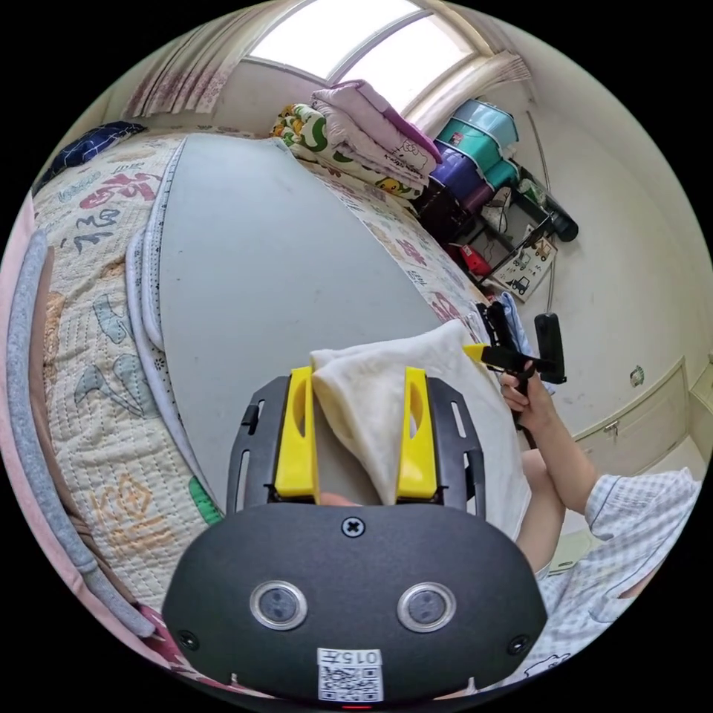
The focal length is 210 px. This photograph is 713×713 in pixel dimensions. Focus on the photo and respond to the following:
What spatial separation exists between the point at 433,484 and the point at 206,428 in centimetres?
14.5

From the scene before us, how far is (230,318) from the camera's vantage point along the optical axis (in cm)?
17.0

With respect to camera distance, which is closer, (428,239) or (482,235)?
(428,239)

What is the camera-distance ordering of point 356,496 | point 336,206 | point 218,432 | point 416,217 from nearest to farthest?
point 218,432 → point 356,496 → point 336,206 → point 416,217

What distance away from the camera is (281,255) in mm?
252

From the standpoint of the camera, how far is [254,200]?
0.956ft

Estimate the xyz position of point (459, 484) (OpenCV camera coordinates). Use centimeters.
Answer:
(3.6, 4.3, 6.1)

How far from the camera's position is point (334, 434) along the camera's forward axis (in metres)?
0.171

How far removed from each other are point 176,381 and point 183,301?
0.081 m

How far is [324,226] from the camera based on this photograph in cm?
36.8

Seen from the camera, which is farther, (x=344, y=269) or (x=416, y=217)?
(x=416, y=217)

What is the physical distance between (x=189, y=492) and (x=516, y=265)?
2426 mm

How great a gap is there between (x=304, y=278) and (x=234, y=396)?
17.7cm

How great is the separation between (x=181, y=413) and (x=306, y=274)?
220mm

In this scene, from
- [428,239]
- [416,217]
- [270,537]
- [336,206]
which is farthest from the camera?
[416,217]

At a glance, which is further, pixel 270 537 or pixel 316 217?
pixel 316 217

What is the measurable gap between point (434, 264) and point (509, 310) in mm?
364

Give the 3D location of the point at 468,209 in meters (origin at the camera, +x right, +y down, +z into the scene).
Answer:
(1.043, -1.451, 1.502)

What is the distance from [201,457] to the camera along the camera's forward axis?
110 mm

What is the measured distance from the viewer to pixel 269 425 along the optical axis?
8.0 centimetres

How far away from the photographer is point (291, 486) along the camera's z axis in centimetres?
6.1

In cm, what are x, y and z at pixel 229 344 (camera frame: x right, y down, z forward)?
(-11.1, -1.5, 15.9)

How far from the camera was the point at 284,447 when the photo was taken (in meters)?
0.073
